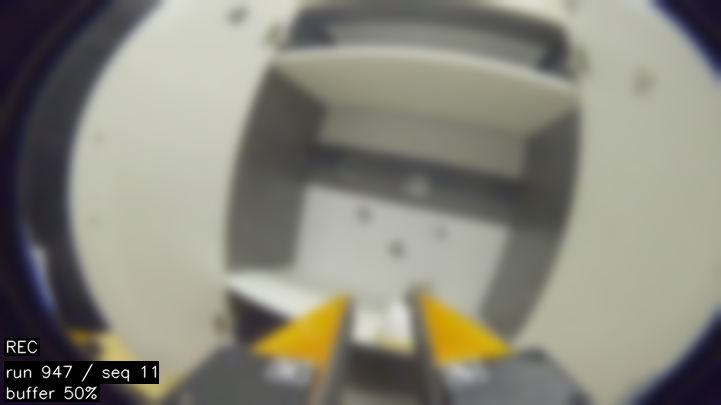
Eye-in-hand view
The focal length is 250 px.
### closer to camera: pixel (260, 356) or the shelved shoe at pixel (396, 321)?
Pixel (260, 356)

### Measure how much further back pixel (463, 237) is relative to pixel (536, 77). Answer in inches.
Approximately 10.9 inches

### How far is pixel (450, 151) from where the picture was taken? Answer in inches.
Approximately 19.9 inches

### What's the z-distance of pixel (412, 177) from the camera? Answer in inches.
Approximately 21.0 inches

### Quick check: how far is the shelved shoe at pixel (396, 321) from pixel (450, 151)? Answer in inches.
Approximately 16.2 inches

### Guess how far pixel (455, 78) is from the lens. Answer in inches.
Approximately 11.9 inches

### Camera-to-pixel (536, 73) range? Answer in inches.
Approximately 8.6 inches

